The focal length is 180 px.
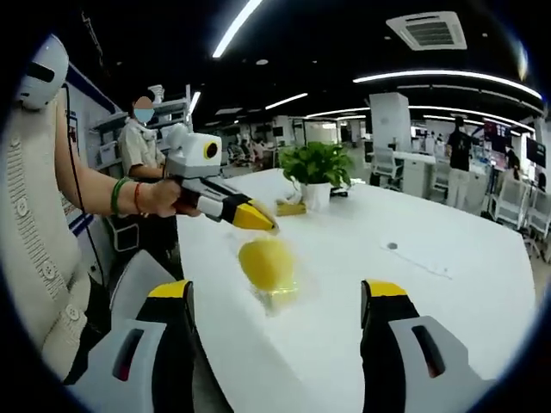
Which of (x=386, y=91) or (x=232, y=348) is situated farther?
(x=386, y=91)

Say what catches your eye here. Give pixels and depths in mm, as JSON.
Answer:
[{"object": "white desk", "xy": [414, 293], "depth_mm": 306}]

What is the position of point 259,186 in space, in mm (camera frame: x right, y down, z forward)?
(-134, -140, 1426)

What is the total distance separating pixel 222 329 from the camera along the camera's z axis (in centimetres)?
30.8

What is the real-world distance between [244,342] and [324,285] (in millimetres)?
238

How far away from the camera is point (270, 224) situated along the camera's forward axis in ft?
0.722

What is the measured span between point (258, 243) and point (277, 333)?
8.60 inches

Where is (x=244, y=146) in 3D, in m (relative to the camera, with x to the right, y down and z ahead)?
(-1.053, -1.911, 5.792)

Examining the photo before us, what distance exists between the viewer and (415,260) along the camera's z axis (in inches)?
16.22

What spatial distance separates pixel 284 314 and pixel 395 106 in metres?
5.887

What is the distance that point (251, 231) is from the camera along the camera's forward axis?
2.382 feet

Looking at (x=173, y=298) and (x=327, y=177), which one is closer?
(x=173, y=298)

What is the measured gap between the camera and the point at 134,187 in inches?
9.60

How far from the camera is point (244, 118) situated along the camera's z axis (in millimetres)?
5516

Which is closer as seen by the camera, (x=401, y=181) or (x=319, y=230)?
(x=319, y=230)

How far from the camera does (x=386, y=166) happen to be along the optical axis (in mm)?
2956

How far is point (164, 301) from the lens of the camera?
7.4cm

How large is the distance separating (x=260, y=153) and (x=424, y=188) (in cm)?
482.0
